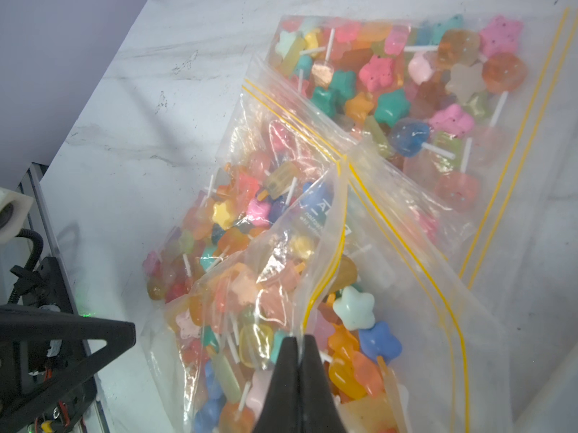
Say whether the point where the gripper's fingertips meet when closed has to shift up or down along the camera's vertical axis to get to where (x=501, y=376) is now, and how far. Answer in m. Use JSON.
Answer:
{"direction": "down", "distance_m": 0.026}

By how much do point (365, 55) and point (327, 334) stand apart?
0.173m

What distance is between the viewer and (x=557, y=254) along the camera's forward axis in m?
0.119

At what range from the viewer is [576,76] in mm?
128

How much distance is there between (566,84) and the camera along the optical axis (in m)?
0.129

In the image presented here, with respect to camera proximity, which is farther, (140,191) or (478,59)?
(140,191)

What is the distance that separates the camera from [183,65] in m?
0.293

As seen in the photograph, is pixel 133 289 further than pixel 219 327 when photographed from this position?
Yes

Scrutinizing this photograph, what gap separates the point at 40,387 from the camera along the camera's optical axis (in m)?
0.151

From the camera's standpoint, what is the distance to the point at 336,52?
0.178 m

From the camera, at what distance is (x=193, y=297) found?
0.182 metres

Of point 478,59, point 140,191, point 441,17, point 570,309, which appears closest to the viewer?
point 570,309

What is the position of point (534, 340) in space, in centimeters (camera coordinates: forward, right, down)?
(11.7, 12.1, 5.7)

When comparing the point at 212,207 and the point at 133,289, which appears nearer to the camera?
the point at 212,207

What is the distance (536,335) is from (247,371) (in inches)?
6.12

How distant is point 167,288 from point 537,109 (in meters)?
0.282

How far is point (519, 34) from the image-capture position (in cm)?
14.1

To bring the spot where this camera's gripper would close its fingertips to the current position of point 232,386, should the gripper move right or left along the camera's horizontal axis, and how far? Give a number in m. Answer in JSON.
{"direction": "left", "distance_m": 0.039}

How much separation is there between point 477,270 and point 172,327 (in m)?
0.207

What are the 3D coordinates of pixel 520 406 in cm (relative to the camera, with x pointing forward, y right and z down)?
(11.5, 11.1, 8.5)

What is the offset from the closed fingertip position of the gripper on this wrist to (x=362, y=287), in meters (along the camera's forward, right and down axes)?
(0.049, 0.041, -0.009)

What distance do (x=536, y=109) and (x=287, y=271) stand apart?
0.169 m

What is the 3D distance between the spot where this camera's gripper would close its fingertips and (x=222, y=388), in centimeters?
9.6

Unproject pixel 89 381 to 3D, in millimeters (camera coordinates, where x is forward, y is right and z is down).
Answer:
(254, -203, 156)

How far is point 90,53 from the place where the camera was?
392mm

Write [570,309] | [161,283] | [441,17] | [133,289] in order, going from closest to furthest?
[570,309] < [441,17] < [161,283] < [133,289]

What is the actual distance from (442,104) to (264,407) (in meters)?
0.167
